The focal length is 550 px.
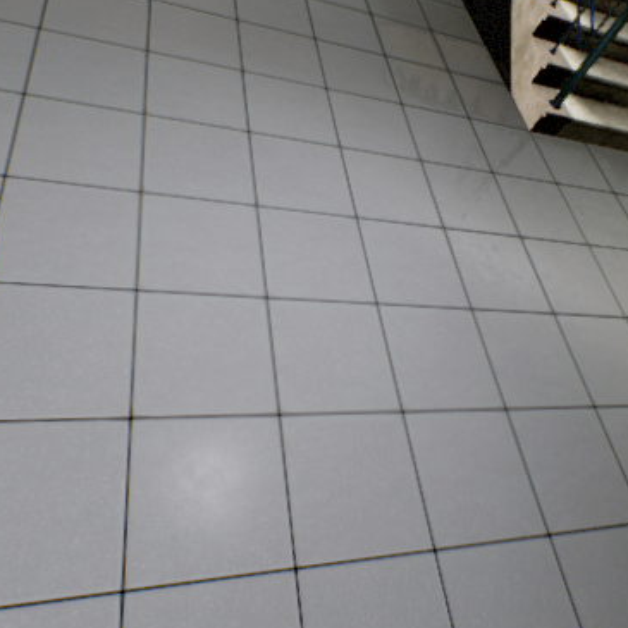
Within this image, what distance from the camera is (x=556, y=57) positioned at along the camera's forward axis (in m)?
3.63

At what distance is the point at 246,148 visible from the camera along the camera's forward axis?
8.82 ft

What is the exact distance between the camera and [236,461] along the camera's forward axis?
74.0 inches

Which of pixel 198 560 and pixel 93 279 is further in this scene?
pixel 93 279

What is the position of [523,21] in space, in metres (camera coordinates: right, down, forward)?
(1.50, -2.10, 3.75)

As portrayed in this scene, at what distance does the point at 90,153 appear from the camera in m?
2.37

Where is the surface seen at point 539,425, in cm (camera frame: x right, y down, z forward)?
(97, 47, 235)

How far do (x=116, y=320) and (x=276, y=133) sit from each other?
1.36 m

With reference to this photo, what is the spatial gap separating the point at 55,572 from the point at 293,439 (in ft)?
2.60

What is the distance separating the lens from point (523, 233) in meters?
3.04

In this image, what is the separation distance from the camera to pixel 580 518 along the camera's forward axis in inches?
85.7

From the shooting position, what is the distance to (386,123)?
3.18 metres

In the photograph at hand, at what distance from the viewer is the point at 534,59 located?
12.0ft

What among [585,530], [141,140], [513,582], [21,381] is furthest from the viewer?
[141,140]

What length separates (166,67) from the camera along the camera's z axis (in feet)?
9.25

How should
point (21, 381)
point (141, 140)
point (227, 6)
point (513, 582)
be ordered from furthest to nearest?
point (227, 6) → point (141, 140) → point (513, 582) → point (21, 381)

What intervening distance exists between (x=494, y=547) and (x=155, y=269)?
5.35 ft

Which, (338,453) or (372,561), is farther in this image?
(338,453)

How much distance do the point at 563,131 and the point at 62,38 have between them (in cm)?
316

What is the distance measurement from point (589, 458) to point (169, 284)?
189cm

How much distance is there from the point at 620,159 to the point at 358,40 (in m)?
2.09

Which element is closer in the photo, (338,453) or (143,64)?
(338,453)

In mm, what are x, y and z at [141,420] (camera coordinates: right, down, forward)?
(-559, 343, 1853)
